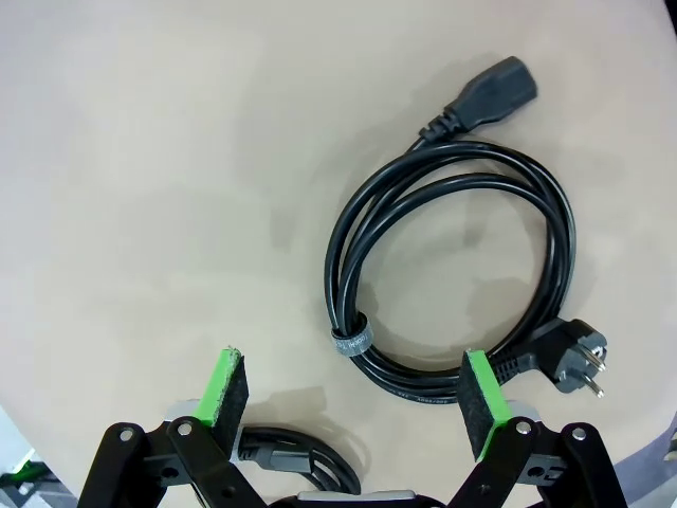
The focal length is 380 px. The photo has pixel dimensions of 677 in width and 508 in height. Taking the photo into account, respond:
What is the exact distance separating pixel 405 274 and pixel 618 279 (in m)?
0.14

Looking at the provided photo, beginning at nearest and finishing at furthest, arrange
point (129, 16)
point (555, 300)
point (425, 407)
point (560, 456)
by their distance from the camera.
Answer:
1. point (560, 456)
2. point (129, 16)
3. point (555, 300)
4. point (425, 407)

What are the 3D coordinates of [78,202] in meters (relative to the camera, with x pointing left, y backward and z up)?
(0.146, -0.176, 0.034)

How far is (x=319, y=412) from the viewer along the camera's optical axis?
22.1 centimetres

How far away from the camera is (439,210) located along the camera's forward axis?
179 millimetres

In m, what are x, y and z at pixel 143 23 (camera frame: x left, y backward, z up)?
(0.098, -0.146, 0.119)

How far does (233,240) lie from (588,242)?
7.59 inches

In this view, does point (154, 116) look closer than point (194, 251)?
Yes

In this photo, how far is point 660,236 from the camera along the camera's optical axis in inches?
7.17

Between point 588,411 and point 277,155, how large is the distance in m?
0.27

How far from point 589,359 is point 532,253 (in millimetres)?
64

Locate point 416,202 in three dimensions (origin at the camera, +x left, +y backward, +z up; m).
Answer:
(-0.033, -0.162, 0.026)

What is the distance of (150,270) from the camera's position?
0.623 ft

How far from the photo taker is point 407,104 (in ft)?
0.53

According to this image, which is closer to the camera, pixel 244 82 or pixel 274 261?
pixel 244 82

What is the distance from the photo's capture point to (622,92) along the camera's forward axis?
0.15 meters

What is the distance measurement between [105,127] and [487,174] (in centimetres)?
19.1

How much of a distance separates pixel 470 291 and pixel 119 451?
17.4 centimetres

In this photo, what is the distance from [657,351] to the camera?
0.697 feet

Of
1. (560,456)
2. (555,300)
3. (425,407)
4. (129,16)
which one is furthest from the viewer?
(425,407)

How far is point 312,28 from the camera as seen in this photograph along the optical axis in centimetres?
15.1

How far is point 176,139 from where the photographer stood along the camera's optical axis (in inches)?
6.58
